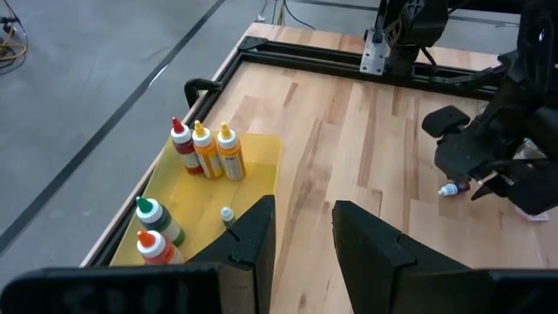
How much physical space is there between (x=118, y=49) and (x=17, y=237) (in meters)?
1.594

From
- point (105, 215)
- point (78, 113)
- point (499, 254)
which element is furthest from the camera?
point (78, 113)

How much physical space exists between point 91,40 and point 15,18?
32.13 inches

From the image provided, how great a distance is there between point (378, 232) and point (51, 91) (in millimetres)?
2604

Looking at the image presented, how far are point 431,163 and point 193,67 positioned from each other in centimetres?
197.8

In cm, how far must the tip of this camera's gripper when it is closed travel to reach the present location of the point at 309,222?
33.6

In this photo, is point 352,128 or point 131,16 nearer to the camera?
point 352,128

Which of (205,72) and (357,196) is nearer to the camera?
(357,196)

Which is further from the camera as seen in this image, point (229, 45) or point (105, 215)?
point (229, 45)

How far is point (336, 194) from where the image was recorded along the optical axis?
0.463 metres

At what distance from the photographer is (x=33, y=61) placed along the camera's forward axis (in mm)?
2233

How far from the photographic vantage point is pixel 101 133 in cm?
174.0

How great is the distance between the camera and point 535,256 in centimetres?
39.2

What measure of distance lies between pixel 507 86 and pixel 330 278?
12.43 inches

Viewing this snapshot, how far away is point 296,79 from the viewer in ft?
2.096

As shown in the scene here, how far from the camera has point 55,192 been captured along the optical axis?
1492 mm

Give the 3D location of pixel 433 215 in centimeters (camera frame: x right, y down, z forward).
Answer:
(23.6, 8.7, 43.4)

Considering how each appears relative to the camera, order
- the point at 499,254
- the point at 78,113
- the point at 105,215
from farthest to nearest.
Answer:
the point at 78,113, the point at 105,215, the point at 499,254

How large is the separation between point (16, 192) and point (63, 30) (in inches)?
68.87

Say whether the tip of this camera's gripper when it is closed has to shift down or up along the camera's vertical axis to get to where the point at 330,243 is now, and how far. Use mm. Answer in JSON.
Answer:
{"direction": "down", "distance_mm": 104}

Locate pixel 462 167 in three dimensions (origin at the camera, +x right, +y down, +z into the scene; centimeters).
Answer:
(23.2, 1.0, 35.9)

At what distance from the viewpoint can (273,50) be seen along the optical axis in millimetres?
700

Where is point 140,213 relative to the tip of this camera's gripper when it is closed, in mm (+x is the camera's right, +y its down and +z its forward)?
(-182, 46, 233)

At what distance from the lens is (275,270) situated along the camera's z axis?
39.4 centimetres

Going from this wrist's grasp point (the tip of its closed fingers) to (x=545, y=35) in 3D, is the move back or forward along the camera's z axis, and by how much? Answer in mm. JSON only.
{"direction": "forward", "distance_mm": 151}

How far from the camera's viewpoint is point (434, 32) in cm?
50.3

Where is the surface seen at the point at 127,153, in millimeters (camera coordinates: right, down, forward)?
(-894, -39, 1632)
